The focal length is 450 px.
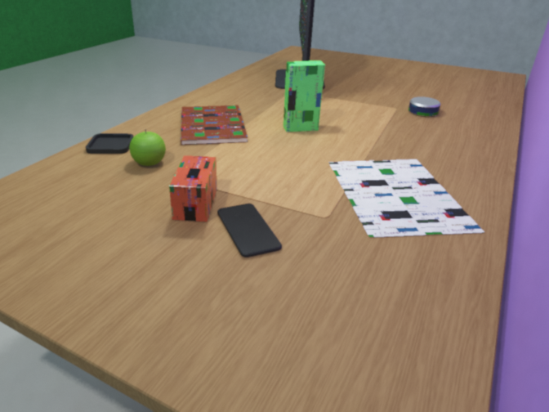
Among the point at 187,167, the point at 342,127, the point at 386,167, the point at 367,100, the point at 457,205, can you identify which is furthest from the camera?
the point at 367,100

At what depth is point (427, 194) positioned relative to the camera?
3.059 feet

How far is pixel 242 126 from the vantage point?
118.3 cm

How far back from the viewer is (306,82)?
1.13 m

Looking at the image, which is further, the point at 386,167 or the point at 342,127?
the point at 342,127

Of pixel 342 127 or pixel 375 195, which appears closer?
pixel 375 195

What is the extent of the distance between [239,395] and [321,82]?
83.3 centimetres

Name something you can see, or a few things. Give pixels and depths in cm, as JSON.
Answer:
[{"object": "tray", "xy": [109, 143], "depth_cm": 108.8}, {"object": "book", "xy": [212, 125], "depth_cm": 118.1}, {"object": "can", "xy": [424, 106], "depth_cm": 130.7}]

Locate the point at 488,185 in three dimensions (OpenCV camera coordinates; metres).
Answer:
(0.451, -0.042, 0.980)

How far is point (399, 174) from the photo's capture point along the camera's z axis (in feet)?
3.30

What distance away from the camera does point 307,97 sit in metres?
1.15

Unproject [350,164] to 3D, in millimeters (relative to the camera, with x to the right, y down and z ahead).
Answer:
(174, -95, 1038)

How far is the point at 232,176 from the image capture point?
0.97 m

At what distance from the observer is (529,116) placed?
1.25 meters

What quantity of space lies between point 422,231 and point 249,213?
0.31 metres

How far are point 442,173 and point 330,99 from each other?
0.53 m

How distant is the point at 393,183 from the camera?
0.97 meters

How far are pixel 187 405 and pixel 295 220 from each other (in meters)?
0.41
